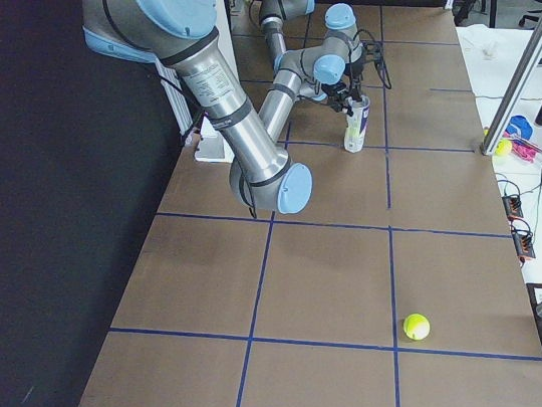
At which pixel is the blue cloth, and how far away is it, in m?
(517, 125), 1.674 m
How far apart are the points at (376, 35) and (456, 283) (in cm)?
147.3
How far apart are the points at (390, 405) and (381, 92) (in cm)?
130.7
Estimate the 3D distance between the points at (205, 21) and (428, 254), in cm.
88.7
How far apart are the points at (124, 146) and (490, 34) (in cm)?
208.7
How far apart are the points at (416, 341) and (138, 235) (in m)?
1.012
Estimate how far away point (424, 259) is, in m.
1.169
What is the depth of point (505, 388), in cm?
94.6
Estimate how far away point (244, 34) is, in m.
1.957
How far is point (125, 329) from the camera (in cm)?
103.7
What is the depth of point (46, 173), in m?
0.851
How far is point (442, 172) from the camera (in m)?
1.390
